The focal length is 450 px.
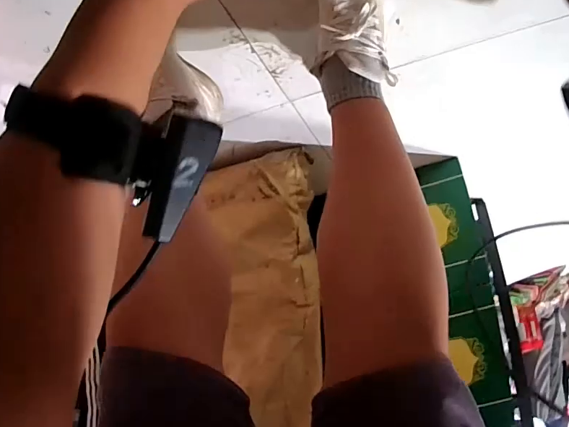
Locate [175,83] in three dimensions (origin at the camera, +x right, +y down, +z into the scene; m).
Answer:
(-0.141, -0.164, 0.542)

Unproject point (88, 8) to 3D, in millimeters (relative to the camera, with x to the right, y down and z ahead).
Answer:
(-95, -93, 179)

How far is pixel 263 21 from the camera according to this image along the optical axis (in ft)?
1.812

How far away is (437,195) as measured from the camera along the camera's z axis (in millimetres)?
877

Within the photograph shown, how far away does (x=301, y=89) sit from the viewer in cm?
68.3

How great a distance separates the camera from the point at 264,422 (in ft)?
2.604

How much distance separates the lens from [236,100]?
69.2cm

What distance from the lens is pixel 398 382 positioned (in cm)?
33.2

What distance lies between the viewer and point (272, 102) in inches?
27.78

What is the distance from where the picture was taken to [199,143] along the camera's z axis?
226 mm

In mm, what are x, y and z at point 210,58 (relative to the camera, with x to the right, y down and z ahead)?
(-108, -221, 606)

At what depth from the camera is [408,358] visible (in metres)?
0.337
